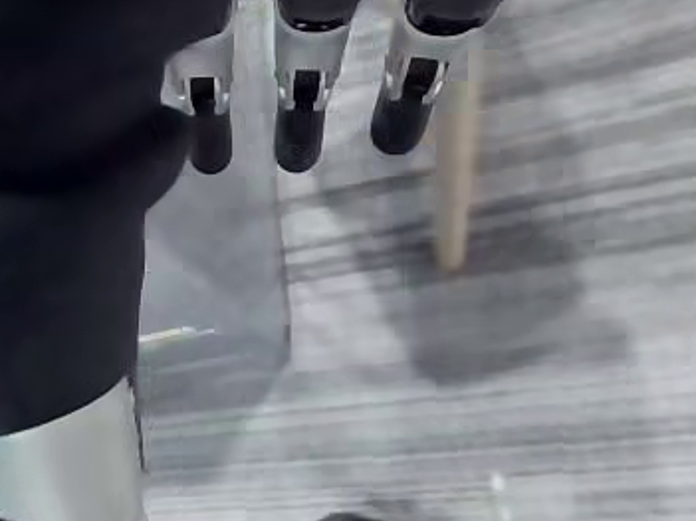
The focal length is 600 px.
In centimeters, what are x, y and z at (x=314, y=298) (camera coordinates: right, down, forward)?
(-3.6, 4.0, 63.2)

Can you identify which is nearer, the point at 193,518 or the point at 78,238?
the point at 78,238

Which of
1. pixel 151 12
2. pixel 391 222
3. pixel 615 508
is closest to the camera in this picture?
pixel 151 12

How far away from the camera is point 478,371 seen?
1.922 ft

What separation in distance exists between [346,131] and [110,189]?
2.167 feet

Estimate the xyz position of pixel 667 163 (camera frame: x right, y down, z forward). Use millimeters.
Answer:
(285, -87, 627)

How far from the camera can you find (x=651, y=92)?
651 millimetres

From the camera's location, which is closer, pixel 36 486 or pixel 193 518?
pixel 36 486

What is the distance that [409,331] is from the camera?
1.990ft

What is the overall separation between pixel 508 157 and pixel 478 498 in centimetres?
33.1

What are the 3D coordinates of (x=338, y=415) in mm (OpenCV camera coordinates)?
(-11, 152, 589)

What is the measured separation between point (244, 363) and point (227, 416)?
0.059 m

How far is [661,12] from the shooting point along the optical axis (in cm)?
67.7

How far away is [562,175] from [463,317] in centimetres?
16.8

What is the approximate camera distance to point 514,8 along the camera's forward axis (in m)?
0.706

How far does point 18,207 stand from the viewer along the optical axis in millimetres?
42

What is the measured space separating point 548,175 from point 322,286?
0.794 feet

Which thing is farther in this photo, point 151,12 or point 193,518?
point 193,518

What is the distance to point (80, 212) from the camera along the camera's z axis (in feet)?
0.152

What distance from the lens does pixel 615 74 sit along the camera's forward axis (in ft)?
2.174

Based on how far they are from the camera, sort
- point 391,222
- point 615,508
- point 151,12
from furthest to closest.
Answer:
1. point 391,222
2. point 615,508
3. point 151,12

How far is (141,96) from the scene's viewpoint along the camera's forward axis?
48 millimetres

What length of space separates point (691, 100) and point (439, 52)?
604mm
